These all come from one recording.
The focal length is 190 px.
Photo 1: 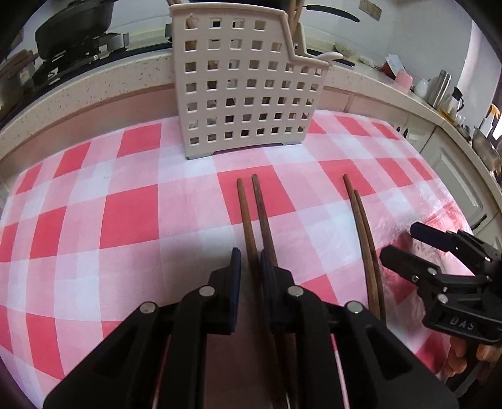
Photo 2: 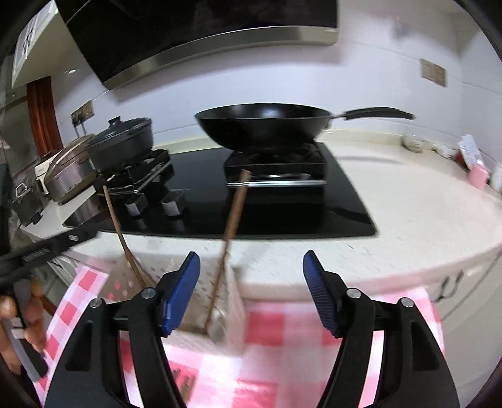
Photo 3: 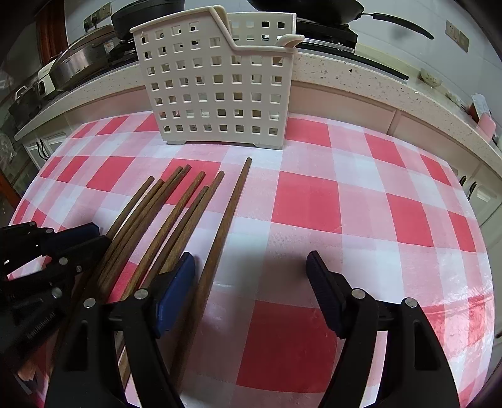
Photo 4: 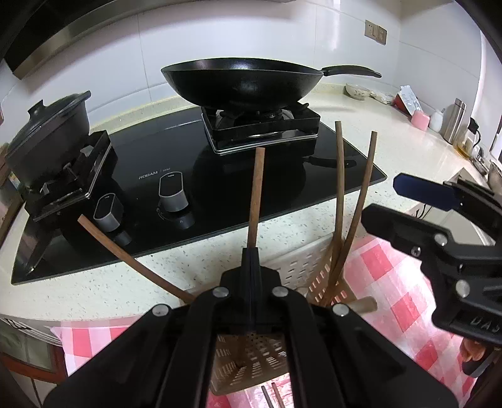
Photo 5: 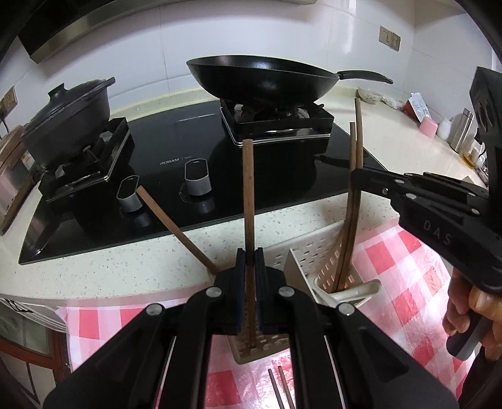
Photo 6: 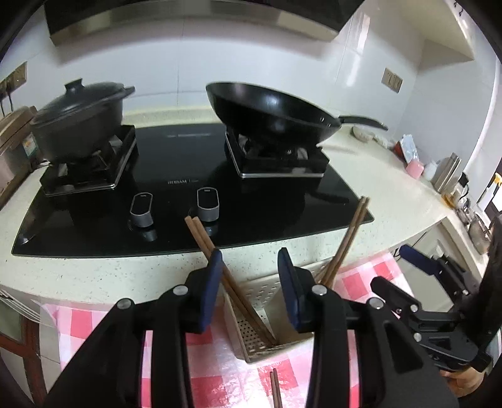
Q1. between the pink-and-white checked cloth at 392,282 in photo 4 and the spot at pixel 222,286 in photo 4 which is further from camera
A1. The pink-and-white checked cloth at 392,282 in photo 4

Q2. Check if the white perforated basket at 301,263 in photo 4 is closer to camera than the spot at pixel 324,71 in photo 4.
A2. Yep

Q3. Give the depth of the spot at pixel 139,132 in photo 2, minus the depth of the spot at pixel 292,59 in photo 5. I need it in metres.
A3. -0.108 m

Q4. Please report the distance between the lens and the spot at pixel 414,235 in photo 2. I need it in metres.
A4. 0.231 m

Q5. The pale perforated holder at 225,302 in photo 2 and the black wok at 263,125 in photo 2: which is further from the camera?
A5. The black wok

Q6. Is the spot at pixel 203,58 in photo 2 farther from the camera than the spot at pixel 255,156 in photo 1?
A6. Yep

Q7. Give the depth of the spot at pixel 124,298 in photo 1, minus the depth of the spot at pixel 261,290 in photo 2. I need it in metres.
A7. -0.122 m

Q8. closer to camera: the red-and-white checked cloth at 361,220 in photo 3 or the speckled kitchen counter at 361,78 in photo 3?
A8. The red-and-white checked cloth

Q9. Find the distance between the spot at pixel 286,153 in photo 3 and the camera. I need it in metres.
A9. 0.195 m

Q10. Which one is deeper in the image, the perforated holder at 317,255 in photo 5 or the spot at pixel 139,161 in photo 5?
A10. The spot at pixel 139,161 in photo 5

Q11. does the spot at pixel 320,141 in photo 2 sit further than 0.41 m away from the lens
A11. Yep

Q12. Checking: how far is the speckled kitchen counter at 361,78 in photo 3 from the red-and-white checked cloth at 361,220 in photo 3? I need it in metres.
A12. 0.173 m

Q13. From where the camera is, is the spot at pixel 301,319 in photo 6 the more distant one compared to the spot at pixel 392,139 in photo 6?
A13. Nope

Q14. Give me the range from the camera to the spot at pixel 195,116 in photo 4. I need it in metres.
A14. 0.457 m

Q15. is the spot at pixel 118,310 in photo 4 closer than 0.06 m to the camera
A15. Nope

